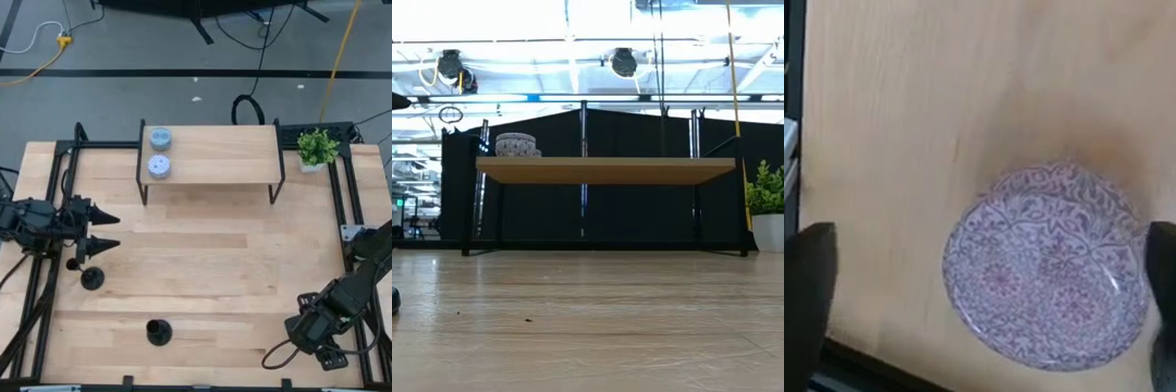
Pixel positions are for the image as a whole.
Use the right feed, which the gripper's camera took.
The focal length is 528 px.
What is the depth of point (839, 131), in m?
0.210
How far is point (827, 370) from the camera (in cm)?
24.3
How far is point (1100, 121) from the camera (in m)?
0.169
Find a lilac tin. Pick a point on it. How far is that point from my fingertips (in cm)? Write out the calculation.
Where the fingertips would meet: pixel (988, 243), depth ≈ 10.9 cm
Lilac tin: pixel (1046, 265), depth ≈ 14.9 cm
Forward = object depth - fingertip depth = 14.9 - 10.9 = 4.0 cm
Right of the fingertips ≈ 2.0 cm
Down from the fingertips ≈ 1.3 cm
Total distance = sqrt(forward^2 + right^2 + down^2) = sqrt(4.0^2 + 2.0^2 + 1.3^2) = 4.7 cm
